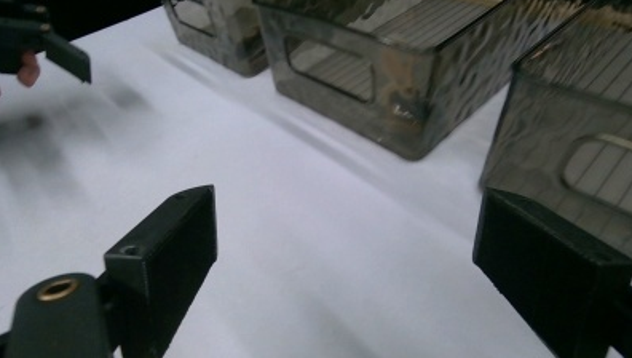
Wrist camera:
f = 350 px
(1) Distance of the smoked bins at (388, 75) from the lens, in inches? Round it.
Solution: 8 inches
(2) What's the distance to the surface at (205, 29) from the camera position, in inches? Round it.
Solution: 13 inches
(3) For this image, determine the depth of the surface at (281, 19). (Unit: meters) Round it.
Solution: 0.24 meters
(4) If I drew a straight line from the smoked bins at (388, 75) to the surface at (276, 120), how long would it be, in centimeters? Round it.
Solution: 11 centimeters
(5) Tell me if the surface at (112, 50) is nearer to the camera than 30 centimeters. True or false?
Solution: False
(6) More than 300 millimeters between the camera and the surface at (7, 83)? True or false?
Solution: True
